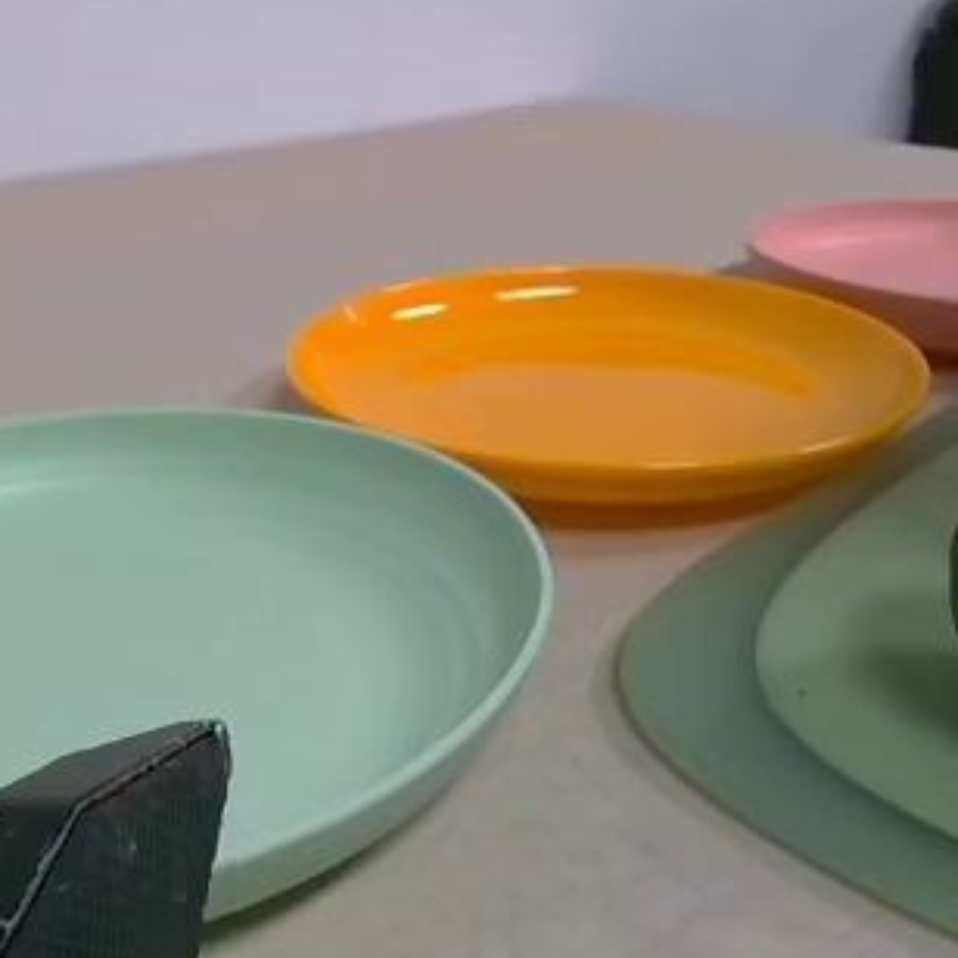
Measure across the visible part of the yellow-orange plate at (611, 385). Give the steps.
Real size: about 16.9 cm
Endpoints: (297, 385), (928, 385)
Apparent size = 928 - 297 = 631 px
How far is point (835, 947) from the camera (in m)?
0.17
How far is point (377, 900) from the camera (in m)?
0.18
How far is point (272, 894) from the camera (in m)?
0.17
